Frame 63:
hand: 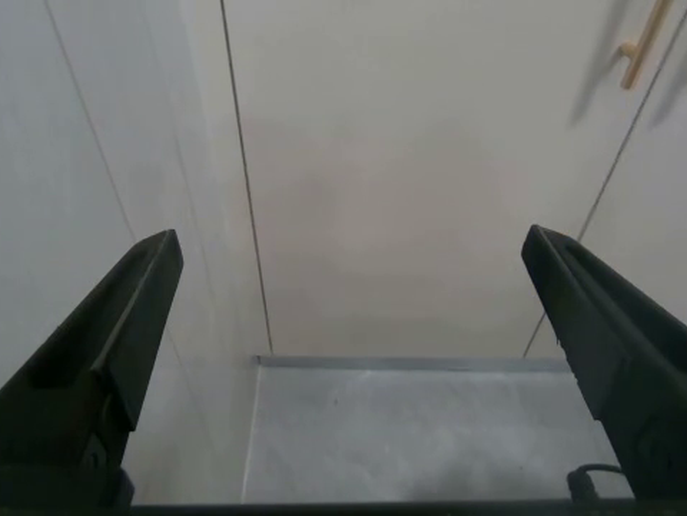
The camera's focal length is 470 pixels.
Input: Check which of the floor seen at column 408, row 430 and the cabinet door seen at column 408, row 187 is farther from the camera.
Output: The floor
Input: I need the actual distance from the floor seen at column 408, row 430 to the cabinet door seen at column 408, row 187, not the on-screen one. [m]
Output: 0.434 meters
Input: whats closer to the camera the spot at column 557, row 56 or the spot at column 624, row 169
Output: The spot at column 557, row 56
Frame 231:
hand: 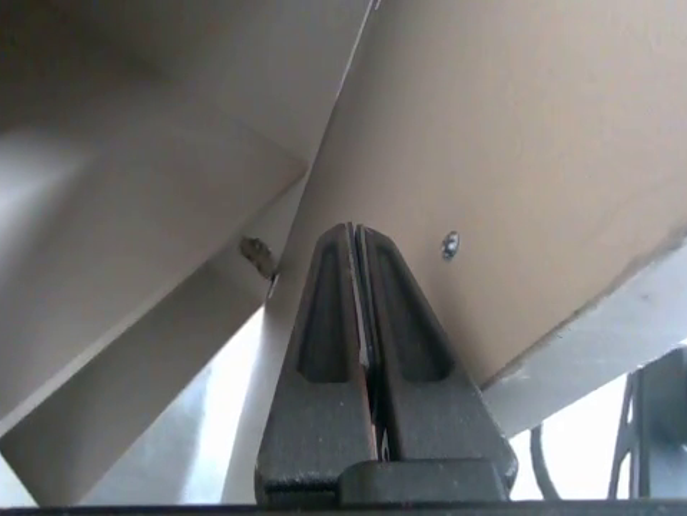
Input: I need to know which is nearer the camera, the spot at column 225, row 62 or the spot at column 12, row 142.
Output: The spot at column 12, row 142
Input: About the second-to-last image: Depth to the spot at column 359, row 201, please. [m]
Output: 0.511 meters
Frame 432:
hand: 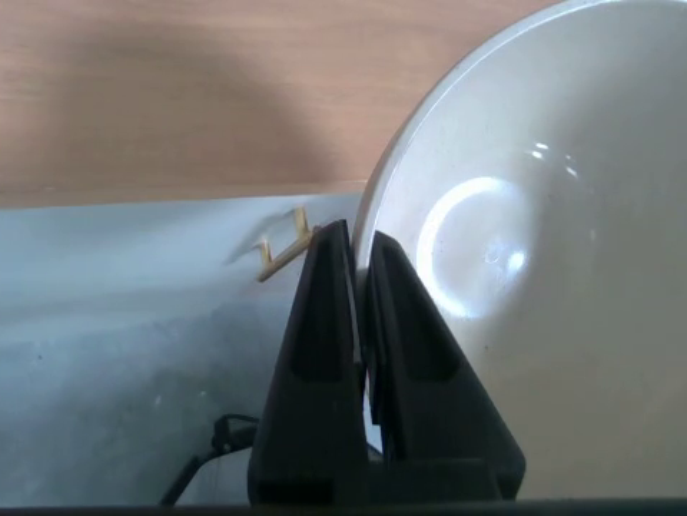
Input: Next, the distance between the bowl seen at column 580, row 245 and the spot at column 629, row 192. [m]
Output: 0.025 meters
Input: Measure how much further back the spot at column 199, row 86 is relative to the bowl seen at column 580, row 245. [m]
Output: 0.032 meters
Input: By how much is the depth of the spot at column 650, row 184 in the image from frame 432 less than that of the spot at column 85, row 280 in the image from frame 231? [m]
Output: 0.173 meters
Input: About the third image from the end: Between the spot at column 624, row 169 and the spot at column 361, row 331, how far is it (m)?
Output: 0.378 meters
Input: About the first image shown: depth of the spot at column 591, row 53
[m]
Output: 0.392 meters
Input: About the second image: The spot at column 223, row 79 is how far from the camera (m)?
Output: 0.511 meters
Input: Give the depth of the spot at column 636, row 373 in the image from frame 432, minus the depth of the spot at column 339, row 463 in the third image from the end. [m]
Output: -0.532 meters
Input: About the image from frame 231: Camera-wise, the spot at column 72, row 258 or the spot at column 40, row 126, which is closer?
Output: The spot at column 72, row 258
